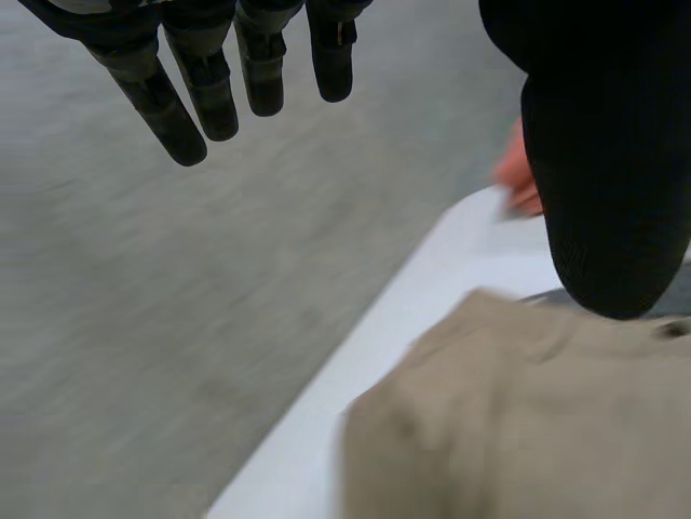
**Question:** Compute the norm of the vector from the surface at <127, 417> to the surface at <528, 228>. Spell it out.
**Answer:** fifty-seven centimetres

**Question:** Which one is less deep in the scene, the surface at <5, 368> or the surface at <252, 454>?
**Answer:** the surface at <5, 368>

**Question:** distance camera the surface at <69, 167>
Spell it out.
**Answer:** fifty-three centimetres

**Question:** What distance separates the surface at <375, 290> from the camera? Spell it out.
**Answer:** seventy-six centimetres

**Question:** Distance, the surface at <69, 167> to the surface at <252, 454>? Spell it out.
**Answer:** forty-five centimetres

**Question:** depth of the surface at <156, 428>
Spell it out.
**Answer:** fifty-three centimetres

